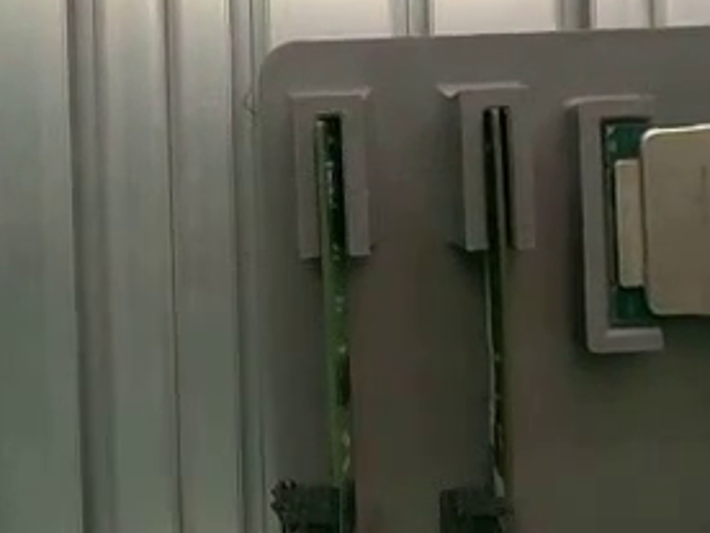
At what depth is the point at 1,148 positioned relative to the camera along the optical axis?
246 mm

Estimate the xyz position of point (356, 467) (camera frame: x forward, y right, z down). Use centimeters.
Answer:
(24.5, 0.0, 4.7)

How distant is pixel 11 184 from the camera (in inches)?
9.71

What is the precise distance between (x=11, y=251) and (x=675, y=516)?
174mm

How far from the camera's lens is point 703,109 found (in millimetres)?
240

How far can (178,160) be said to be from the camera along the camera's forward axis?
0.813 feet

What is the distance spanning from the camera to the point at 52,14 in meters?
0.243

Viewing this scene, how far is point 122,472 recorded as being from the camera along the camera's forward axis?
25.4 centimetres

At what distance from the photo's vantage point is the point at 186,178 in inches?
9.77

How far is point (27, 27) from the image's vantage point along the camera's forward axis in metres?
0.243

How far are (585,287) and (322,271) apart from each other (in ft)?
0.201

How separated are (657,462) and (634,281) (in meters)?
0.047

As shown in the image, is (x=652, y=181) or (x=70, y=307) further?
(x=70, y=307)

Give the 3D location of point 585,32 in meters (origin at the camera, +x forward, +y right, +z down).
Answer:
(0.239, 0.055, -0.056)

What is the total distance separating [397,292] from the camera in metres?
0.242

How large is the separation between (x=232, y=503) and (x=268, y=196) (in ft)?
0.252

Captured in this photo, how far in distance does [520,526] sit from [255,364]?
7.5 centimetres

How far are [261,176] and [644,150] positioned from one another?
0.090 m

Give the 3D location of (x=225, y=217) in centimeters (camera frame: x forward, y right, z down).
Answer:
(24.9, -3.2, -1.2)

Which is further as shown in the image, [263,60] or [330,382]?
[263,60]
